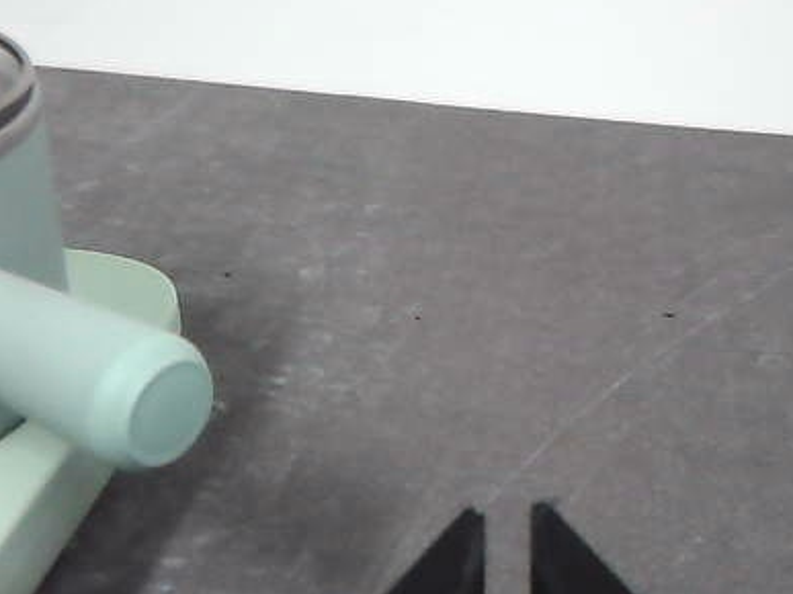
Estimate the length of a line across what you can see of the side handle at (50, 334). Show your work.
Physical size ≈ 2.9 cm
Edge pixels: (13, 410), (71, 294)
Size in pixels = sqrt((71 - 13)^2 + (410 - 294)^2) = 130 px
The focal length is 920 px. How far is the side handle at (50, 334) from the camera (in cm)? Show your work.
Distance = focal length * physical size / size in pixels = 920 * 2.9 / 130 = 20.5 cm
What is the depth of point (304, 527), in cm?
32.5
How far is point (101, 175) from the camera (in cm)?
56.1
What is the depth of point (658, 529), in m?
0.34
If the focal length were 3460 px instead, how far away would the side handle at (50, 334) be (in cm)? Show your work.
Distance = focal length * physical size / size in pixels = 3460 * 2.9 / 130 = 77.2 cm
